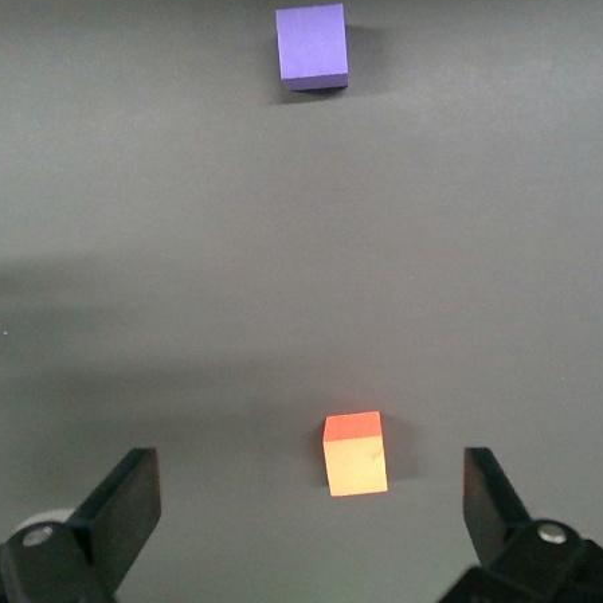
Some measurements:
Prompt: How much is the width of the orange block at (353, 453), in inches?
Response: 2.5 inches

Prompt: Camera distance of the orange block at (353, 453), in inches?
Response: 21.2 inches

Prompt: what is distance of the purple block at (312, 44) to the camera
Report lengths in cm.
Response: 47.1 centimeters

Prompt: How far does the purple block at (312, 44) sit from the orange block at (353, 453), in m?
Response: 0.402 meters

